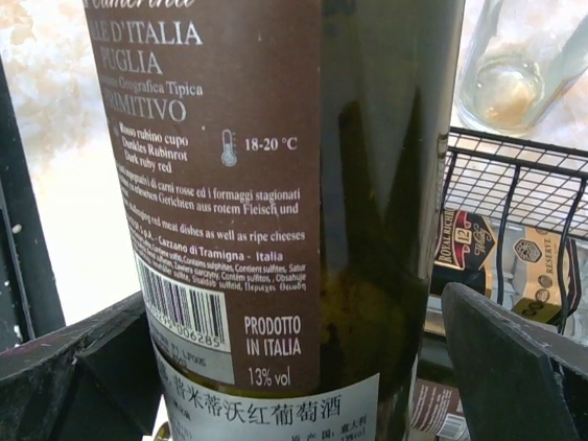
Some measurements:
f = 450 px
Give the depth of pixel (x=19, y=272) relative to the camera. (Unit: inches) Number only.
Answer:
17.5
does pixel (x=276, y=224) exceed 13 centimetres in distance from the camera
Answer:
No
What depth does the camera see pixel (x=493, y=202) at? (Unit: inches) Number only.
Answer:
15.4
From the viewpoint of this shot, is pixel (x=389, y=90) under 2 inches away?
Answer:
No
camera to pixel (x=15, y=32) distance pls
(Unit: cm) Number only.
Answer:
52.0
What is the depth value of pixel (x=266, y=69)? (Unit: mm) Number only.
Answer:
64
